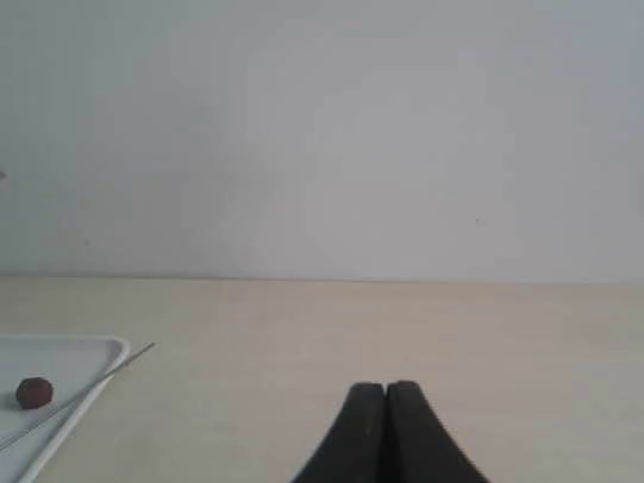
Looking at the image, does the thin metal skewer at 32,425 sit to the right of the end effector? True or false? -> false
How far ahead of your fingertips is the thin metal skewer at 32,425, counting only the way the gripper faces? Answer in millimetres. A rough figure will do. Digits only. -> 270
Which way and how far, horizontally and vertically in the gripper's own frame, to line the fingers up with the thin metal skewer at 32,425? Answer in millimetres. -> left 254, then down 191
